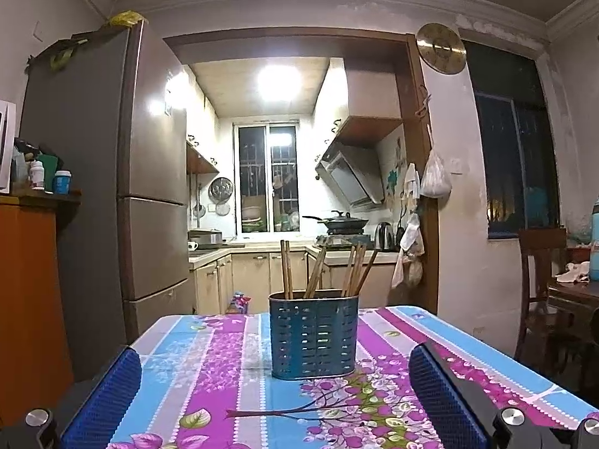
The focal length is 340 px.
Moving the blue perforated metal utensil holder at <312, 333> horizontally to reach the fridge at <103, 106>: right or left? left
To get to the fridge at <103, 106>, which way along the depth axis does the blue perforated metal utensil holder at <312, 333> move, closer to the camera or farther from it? farther
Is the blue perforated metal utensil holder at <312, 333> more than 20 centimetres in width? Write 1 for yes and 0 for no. 0
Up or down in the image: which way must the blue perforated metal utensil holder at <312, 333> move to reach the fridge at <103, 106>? up
